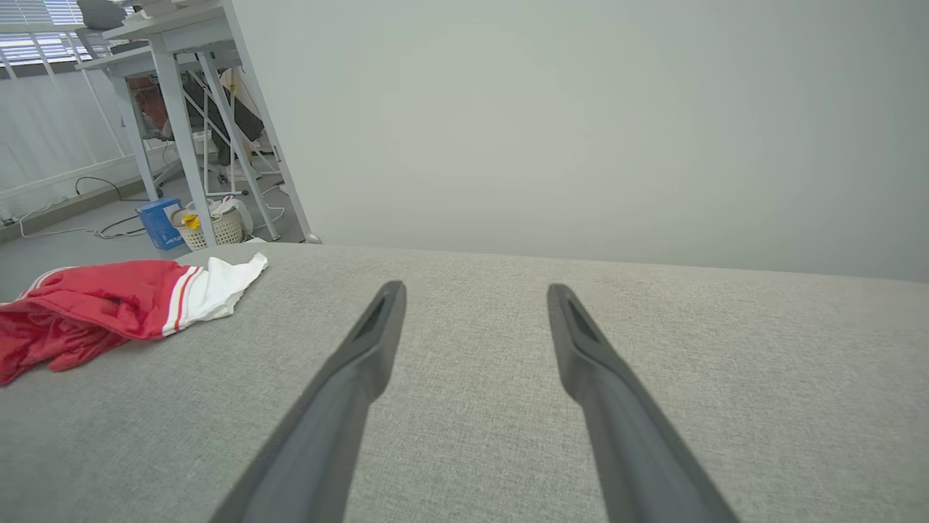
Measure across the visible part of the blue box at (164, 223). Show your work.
Physical span ≈ 18.8 cm
Edges: (156, 200), (173, 247)
Span in pixels = sqrt((173 - 156)^2 + (247 - 200)^2) = 50 px
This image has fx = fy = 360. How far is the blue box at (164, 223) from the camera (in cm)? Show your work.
Distance from the camera = focal length * physical span / span in pixels = 360 * 18.8 / 50 = 135.4 cm
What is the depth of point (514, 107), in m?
0.506
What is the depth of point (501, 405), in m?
0.227
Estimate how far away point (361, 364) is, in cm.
7.9
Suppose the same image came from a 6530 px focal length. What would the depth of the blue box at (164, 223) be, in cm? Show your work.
Distance from the camera = focal length * physical span / span in pixels = 6530 * 18.8 / 50 = 2455.3 cm
